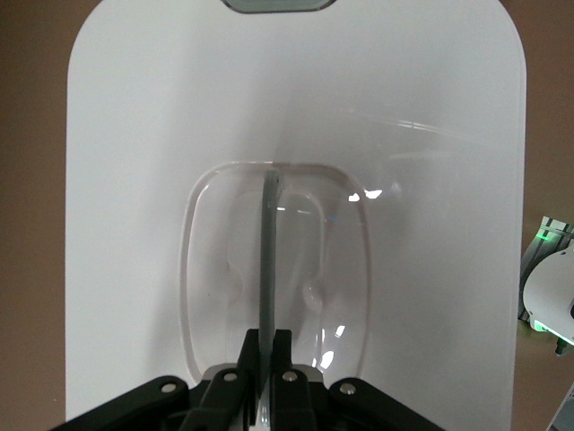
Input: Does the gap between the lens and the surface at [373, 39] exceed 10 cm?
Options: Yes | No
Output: Yes
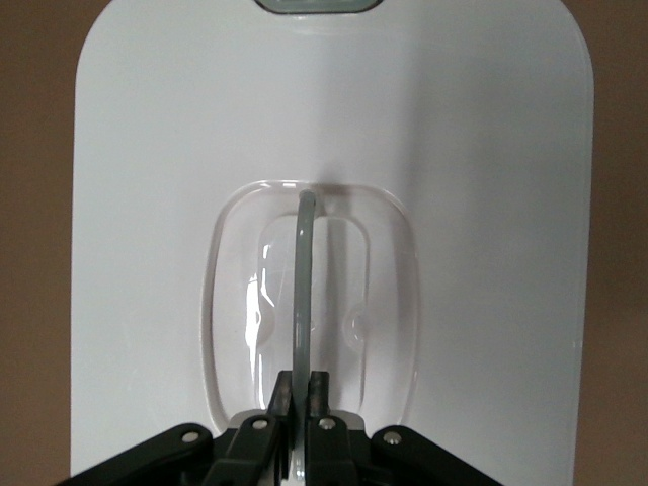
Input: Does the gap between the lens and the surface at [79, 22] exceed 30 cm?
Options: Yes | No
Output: Yes
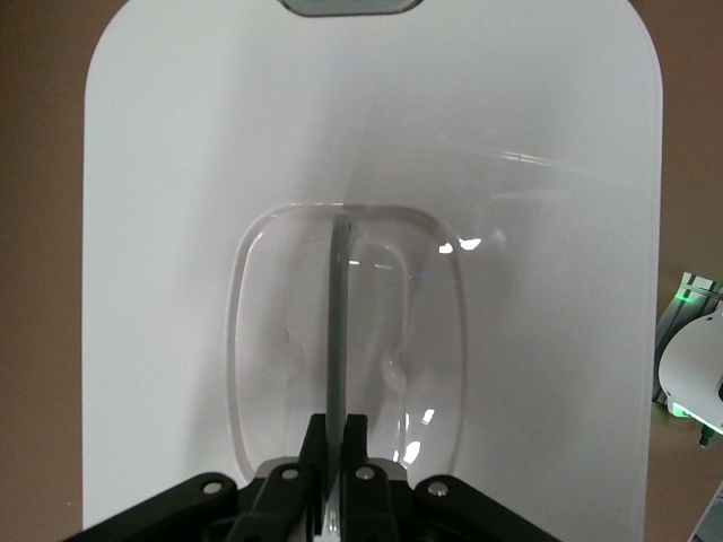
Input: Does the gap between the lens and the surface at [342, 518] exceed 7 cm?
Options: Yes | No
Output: Yes
